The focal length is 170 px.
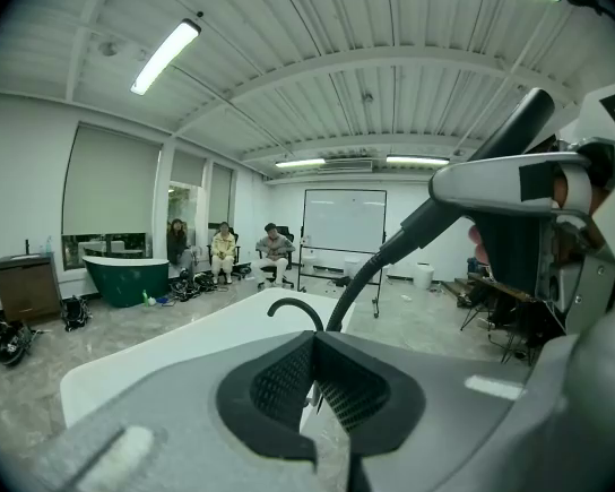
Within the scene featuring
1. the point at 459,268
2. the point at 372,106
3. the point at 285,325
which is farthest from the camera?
the point at 459,268

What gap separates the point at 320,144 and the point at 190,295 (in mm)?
3311

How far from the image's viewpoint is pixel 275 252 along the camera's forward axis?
2.804 m

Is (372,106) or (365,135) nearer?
(372,106)

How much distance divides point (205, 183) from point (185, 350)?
3.443 m

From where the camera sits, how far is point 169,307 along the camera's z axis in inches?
70.93

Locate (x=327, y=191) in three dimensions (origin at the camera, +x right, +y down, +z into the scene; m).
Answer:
(0.280, -0.779, 2.373)

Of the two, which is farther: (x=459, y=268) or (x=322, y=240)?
(x=459, y=268)

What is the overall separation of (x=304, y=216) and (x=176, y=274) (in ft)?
8.188

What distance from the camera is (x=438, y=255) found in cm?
345.9

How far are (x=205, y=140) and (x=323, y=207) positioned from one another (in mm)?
2659

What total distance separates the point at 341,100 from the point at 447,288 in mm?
4098

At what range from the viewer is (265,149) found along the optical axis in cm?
336.0

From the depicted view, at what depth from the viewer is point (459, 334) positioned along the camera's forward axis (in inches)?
56.98

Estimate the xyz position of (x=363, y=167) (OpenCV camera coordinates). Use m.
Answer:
(1.199, -1.695, 3.411)

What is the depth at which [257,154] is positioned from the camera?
135.75 inches

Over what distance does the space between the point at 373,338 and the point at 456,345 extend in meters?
0.913

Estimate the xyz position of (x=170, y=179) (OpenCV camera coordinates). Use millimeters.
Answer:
(-2453, -1200, 2489)

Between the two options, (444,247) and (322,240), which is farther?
(444,247)

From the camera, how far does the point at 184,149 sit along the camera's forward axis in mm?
2604

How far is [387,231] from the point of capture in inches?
153.03

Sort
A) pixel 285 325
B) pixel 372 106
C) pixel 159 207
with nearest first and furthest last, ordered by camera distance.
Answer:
pixel 285 325
pixel 372 106
pixel 159 207

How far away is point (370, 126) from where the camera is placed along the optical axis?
232.4 centimetres
